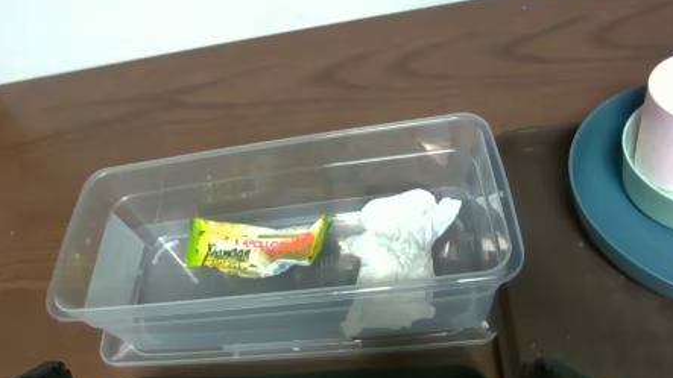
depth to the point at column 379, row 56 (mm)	579
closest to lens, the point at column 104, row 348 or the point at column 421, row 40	point at column 104, row 348
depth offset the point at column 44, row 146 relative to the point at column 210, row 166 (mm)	202
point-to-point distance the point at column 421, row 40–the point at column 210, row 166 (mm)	311
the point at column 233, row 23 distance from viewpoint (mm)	633
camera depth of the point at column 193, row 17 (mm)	624
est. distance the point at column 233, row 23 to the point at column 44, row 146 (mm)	287
